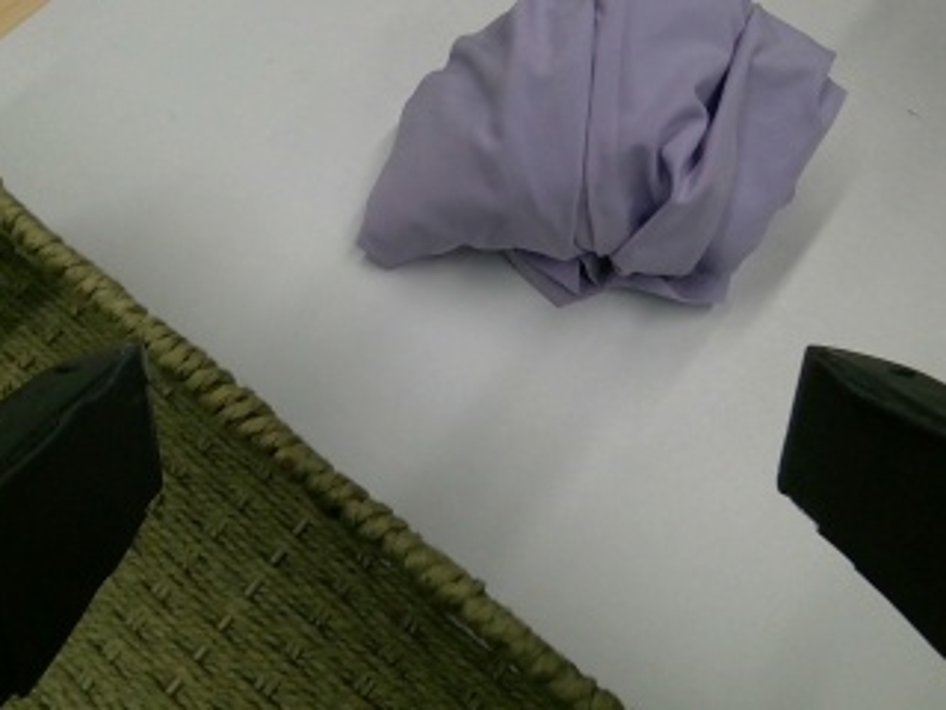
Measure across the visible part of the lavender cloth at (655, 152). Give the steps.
Actual size ≈ 14.5 cm
Opposite edges: (394, 152), (811, 152)
Size in the image = 811 - 394 = 417 px
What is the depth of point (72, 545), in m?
0.071
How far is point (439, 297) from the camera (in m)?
0.256
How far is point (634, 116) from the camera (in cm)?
19.8
